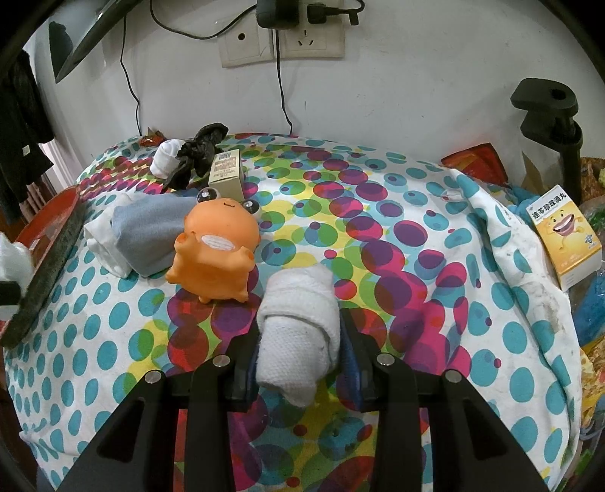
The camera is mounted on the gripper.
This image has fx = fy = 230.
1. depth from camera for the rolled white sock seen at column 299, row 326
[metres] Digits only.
0.09
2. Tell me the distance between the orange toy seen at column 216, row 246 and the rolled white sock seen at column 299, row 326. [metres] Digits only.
0.06
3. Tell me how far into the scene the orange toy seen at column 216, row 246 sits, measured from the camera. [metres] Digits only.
0.12
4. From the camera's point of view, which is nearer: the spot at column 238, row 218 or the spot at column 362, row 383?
spot at column 362, row 383
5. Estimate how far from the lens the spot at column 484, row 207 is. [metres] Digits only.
0.14
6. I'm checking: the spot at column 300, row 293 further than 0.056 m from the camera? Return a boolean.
true
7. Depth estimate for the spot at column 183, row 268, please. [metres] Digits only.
0.11
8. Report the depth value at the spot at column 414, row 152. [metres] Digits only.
0.24
